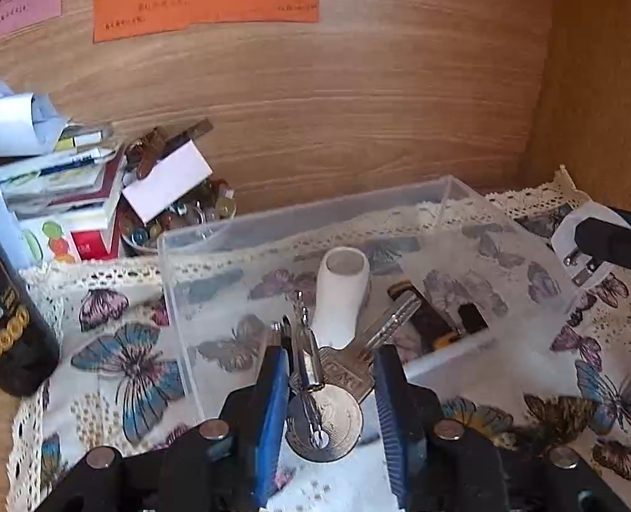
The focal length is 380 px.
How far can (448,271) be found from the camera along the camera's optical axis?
335 millimetres

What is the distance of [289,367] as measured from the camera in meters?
0.122

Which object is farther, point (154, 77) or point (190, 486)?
point (154, 77)

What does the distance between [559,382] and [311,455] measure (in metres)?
0.230

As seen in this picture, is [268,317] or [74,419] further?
[268,317]

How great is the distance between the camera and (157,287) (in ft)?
0.938

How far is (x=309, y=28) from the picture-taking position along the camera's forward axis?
0.313m

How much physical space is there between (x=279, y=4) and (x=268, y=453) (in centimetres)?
34.6

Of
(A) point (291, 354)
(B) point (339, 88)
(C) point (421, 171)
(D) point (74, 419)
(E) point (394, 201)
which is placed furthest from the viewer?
(C) point (421, 171)

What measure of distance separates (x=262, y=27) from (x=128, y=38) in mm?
122

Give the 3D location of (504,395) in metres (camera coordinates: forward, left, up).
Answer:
(0.230, -0.131, -0.098)

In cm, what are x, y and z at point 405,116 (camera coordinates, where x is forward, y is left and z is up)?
(40.0, -10.0, 15.7)

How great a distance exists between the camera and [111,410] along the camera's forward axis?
0.692 ft

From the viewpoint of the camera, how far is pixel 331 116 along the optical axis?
14.83 inches

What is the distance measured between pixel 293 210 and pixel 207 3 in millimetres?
203

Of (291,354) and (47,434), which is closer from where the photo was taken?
(291,354)

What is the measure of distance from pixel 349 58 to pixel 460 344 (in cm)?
29.4

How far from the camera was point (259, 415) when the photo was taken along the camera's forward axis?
82 mm

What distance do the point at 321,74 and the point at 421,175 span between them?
185 millimetres

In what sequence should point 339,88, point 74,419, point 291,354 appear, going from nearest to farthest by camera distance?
point 291,354
point 74,419
point 339,88

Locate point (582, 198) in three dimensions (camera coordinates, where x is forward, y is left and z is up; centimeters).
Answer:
(37.7, -32.2, 7.1)

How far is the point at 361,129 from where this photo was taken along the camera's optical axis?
0.396 meters

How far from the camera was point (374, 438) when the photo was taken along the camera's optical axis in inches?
8.19
